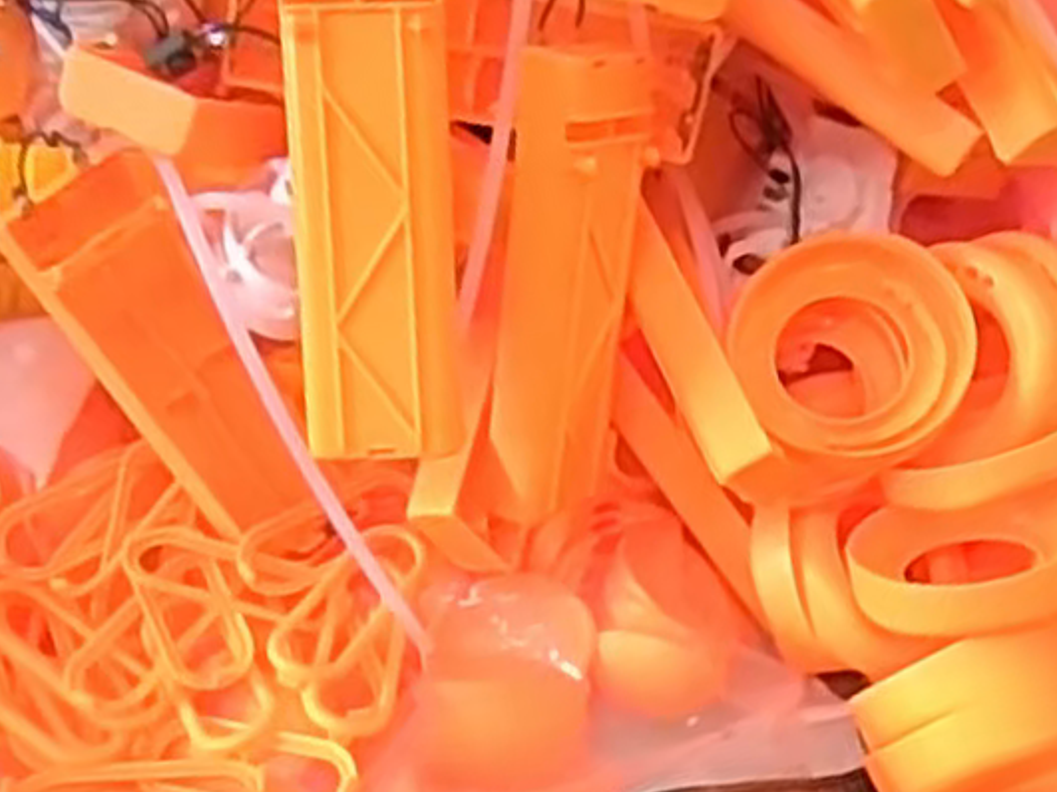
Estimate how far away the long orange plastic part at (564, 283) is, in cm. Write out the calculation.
Edge pixels: (591, 50), (549, 516)
Real size ≈ 10.9 cm
Size in pixels = √((591 - 549)² + (516 - 50)²) = 468 px
Focal length ≈ 1430 px
Distance from the camera = focal length × real size / size in pixels = 1430 × 10.9 / 468 = 33.3 cm
